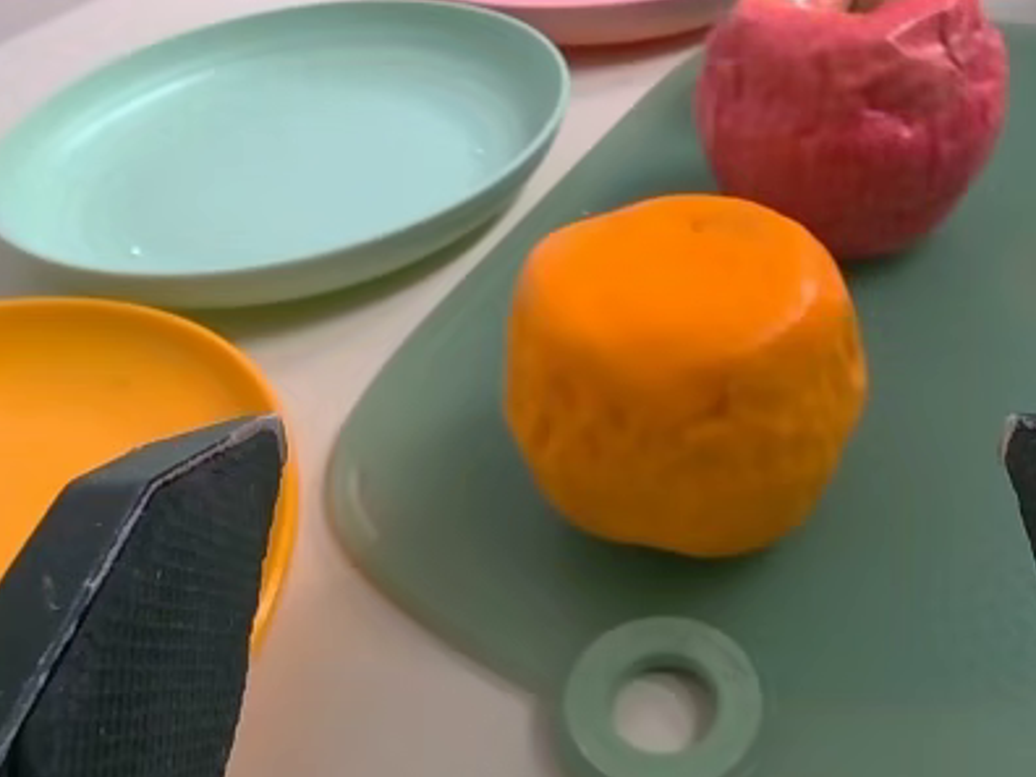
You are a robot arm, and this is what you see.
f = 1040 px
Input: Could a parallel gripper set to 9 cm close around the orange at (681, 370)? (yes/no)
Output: yes
